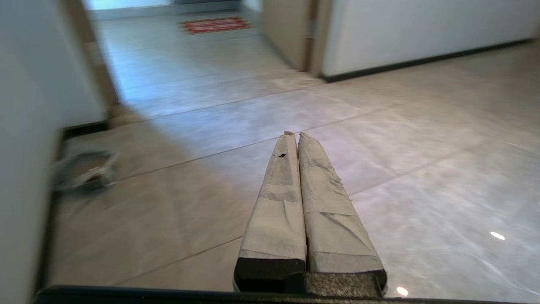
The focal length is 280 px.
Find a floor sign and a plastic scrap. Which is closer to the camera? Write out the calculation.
Floor sign: pixel (215, 24), depth ≈ 257.9 cm
Plastic scrap: pixel (84, 171), depth ≈ 92.9 cm
Compare the depths: 92.9 < 257.9
Closer: plastic scrap
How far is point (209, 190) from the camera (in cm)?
99.5
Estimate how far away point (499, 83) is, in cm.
176.3
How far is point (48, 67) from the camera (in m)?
1.04
